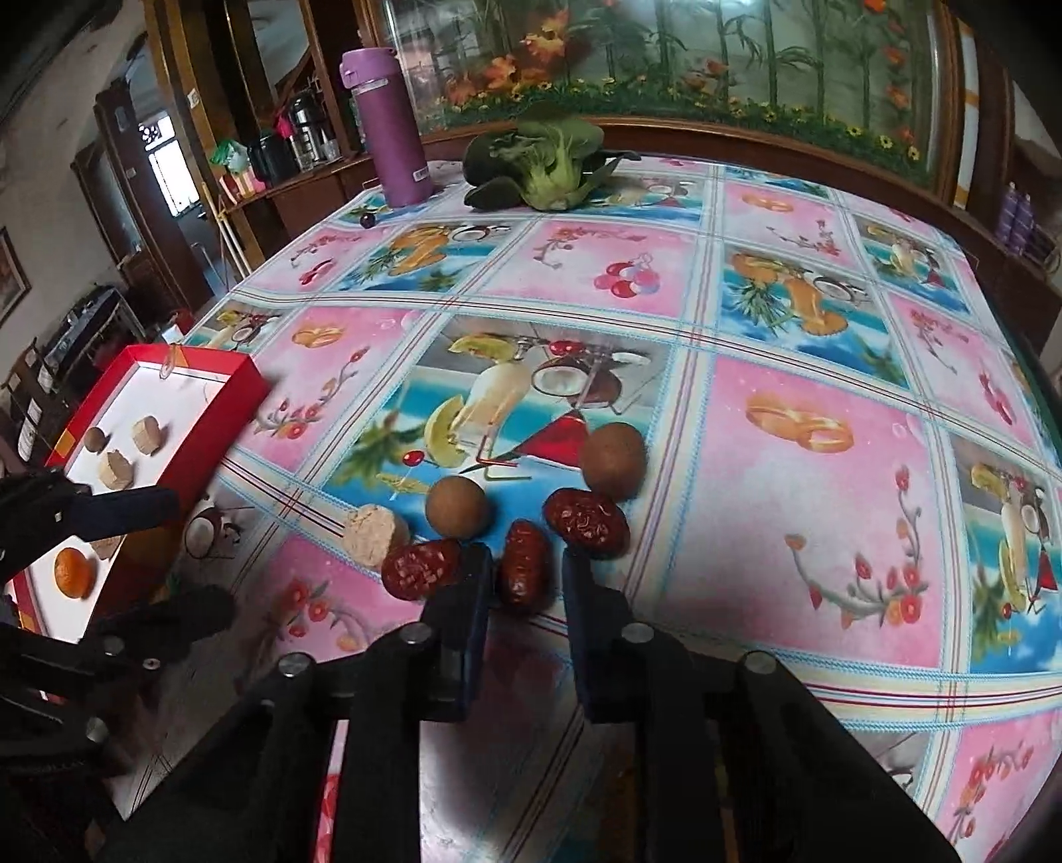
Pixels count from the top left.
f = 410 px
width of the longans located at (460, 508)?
2.3 cm or so.
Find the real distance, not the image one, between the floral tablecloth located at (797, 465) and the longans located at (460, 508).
Around 12.9 cm.
